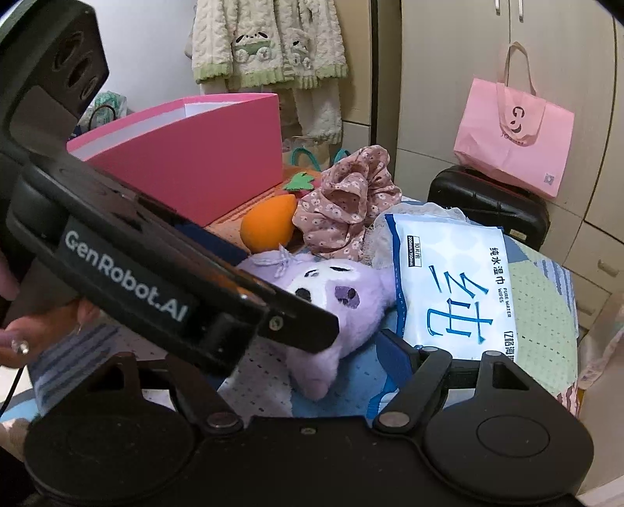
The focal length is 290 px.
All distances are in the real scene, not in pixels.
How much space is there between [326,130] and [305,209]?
1.06 m

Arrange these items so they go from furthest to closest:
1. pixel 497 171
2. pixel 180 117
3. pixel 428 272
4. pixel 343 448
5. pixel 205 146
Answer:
pixel 497 171
pixel 180 117
pixel 205 146
pixel 428 272
pixel 343 448

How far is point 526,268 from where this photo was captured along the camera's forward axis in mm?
216

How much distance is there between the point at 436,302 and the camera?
0.14 meters

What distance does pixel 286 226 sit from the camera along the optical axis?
219mm

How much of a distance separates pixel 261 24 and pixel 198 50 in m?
0.21

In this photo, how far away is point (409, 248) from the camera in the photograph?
155mm

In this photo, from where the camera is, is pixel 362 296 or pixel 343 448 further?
pixel 362 296

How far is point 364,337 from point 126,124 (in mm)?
408

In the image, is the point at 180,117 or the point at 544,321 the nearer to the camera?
the point at 544,321

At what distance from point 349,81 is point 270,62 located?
0.39 metres

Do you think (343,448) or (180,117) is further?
(180,117)

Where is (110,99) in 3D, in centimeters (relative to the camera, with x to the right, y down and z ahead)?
(-84.3, -73.8, 87.4)

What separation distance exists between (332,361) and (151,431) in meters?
0.09

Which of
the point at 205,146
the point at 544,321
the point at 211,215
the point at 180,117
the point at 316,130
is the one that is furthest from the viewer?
the point at 316,130

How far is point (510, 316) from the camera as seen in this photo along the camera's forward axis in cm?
13.3

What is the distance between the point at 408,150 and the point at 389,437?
1.02m

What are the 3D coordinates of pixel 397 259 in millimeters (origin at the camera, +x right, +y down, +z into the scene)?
(50, -6, 154)

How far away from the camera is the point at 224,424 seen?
55 millimetres

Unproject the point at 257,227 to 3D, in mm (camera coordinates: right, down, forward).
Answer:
(-37, -32, 217)

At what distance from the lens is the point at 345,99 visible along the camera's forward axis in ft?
3.50

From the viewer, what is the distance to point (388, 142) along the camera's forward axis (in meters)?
1.01

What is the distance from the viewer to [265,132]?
11.34 inches
